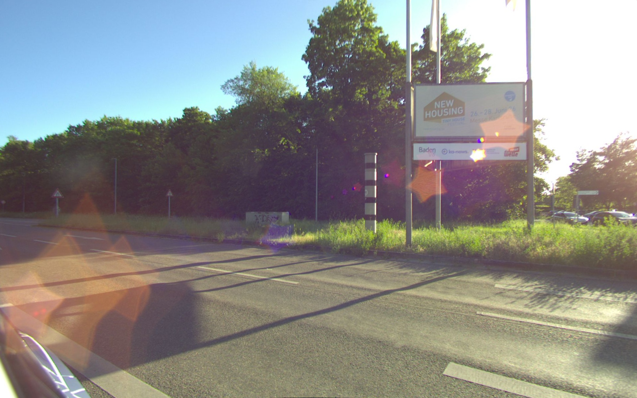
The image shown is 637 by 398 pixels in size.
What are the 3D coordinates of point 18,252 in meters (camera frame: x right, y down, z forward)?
(-10.03, 1.79, 11.25)

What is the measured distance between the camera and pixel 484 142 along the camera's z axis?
373 inches

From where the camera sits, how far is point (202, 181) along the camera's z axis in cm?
3827

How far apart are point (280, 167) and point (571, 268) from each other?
2935 cm

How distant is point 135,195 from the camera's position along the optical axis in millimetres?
55112

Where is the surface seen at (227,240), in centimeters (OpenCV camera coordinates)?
(-329, 158, 1265)

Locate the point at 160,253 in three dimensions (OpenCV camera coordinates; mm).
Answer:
(-4850, 1701, 10477)

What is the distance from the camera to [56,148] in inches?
2656

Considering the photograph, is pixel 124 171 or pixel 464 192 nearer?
pixel 464 192

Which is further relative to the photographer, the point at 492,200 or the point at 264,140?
the point at 264,140

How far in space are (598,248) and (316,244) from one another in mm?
6730

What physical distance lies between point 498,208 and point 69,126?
3182 inches

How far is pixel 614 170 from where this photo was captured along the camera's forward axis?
5652 cm

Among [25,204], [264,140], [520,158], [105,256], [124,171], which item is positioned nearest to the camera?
[520,158]

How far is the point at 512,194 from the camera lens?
82.7 ft

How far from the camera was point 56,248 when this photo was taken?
39.9 ft

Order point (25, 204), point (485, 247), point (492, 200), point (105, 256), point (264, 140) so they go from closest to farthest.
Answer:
point (485, 247) → point (105, 256) → point (492, 200) → point (264, 140) → point (25, 204)

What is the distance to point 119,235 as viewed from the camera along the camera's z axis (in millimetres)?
17144

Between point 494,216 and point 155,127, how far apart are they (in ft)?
182

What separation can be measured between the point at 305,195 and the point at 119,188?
36.6 metres

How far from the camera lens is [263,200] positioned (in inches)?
1350

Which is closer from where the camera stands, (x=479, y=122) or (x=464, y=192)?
(x=479, y=122)

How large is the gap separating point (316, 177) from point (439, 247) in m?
27.3
